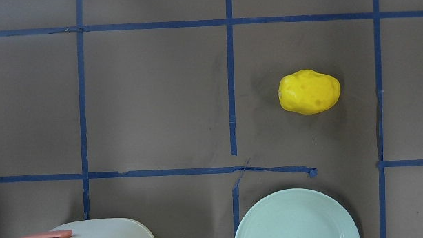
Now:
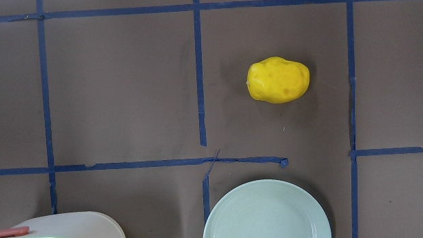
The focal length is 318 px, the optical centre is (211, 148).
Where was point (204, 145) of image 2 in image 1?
[235, 154]
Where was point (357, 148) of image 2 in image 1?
[385, 159]
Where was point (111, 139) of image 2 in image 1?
[144, 147]
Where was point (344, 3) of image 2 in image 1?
[371, 20]
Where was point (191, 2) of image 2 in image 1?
[225, 17]
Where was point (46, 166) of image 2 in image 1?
[80, 173]
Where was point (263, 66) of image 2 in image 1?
[295, 78]
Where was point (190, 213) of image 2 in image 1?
[220, 221]
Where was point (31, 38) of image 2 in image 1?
[70, 50]
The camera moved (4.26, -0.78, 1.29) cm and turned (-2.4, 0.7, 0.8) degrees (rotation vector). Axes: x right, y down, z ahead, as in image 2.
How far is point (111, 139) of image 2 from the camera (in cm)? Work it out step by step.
Same point in image 1: (144, 147)
Lens distortion: small
With the camera's turn undone = (144, 147) rotated by (2.4, -0.7, -0.8) degrees = (140, 135)
Parallax in x = 140 − 111 = 29 px
Pixels from centre = 140 − 211 = -71 px
Depth = (focal length × move right − pixels from centre × move ahead) ÷ parallax = (318 × 4.26 − (-71) × 1.29) ÷ 29 = (1354.68 − (-91.59)) ÷ 29 = 1446.27 ÷ 29 = 49.9 cm
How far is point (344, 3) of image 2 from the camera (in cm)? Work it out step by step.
Same point in image 1: (371, 20)
Lens distortion: small
With the camera's turn undone = (371, 20) rotated by (2.4, -0.7, -0.8) degrees = (367, 3)
Parallax in x = 367 − 344 = 23 px
Pixels from centre = 367 − 211 = 156 px
Depth = (focal length × move right − pixels from centre × move ahead) ÷ parallax = (318 × 4.26 − 156 × 1.29) ÷ 23 = (1354.68 − 201.24) ÷ 23 = 1153.44 ÷ 23 = 50.1 cm
